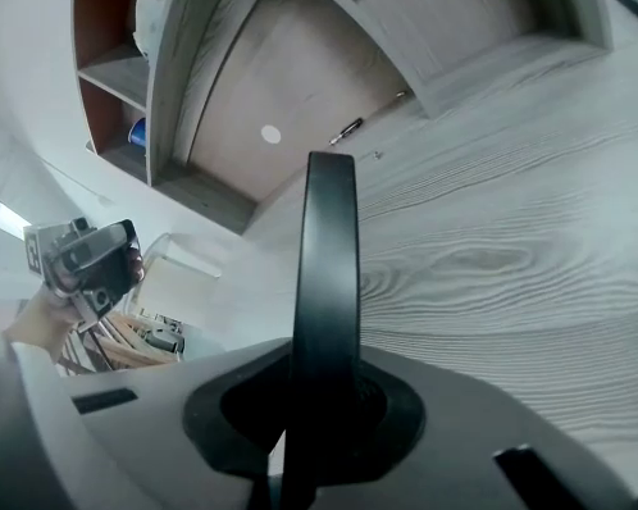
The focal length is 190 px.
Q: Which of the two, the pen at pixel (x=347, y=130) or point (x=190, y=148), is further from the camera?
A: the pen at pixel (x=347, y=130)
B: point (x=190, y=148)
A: B: point (x=190, y=148)
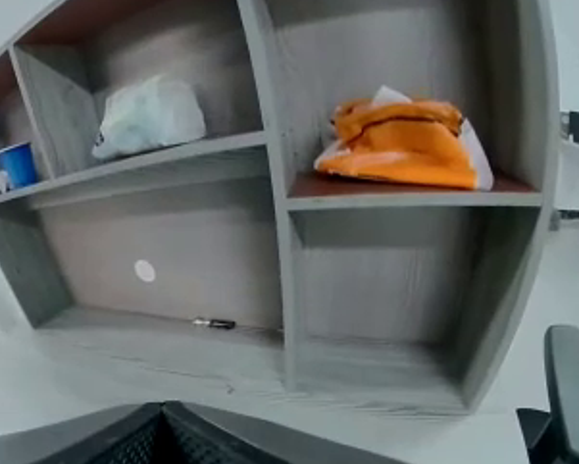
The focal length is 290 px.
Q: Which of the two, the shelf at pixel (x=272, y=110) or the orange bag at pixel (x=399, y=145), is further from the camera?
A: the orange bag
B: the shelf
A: A: the orange bag
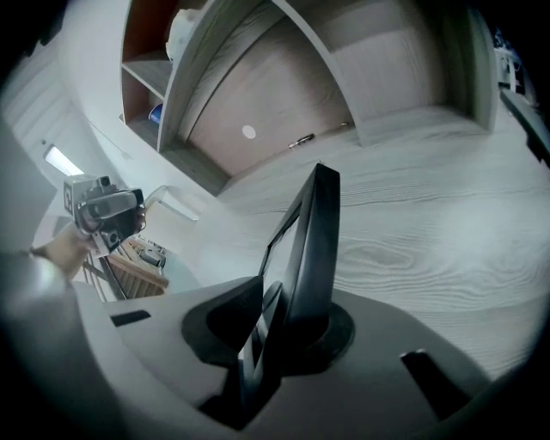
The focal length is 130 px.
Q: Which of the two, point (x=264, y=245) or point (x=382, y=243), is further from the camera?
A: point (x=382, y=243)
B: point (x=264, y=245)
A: B: point (x=264, y=245)
